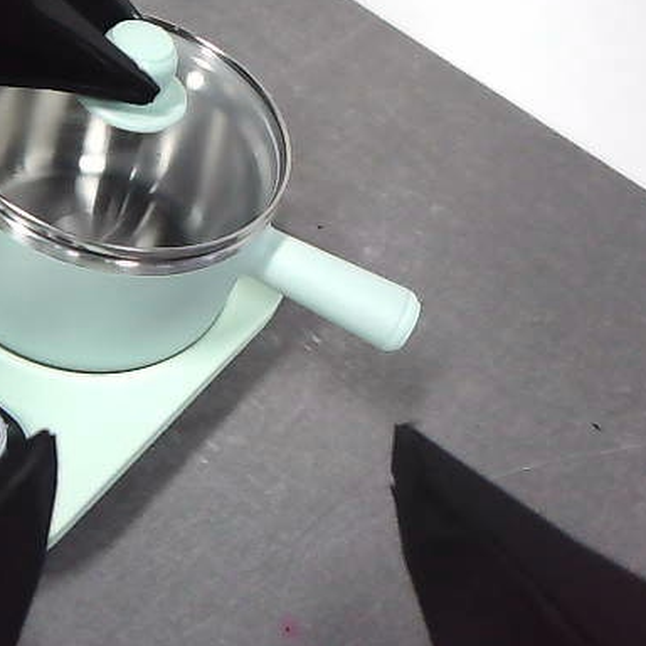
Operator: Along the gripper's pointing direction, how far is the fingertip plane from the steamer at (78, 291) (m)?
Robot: roughly 0.181 metres
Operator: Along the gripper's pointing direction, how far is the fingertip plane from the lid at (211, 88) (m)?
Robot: roughly 0.278 metres
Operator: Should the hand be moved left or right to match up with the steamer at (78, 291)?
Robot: left
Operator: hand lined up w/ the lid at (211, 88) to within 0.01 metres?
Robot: no
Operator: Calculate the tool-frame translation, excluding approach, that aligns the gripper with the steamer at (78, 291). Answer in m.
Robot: left: 0.060 metres, down: 0.047 metres
